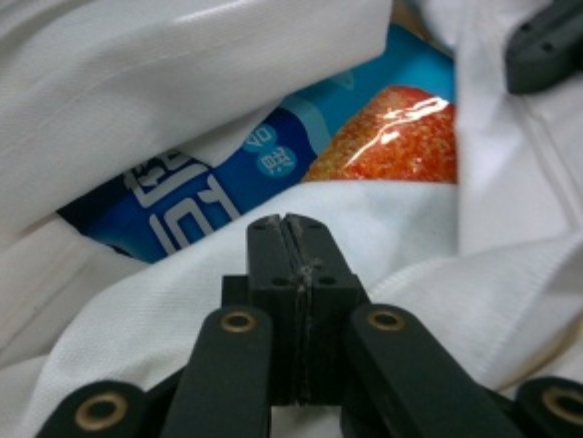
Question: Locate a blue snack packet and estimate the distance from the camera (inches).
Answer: x=206, y=195, 7.5 inches

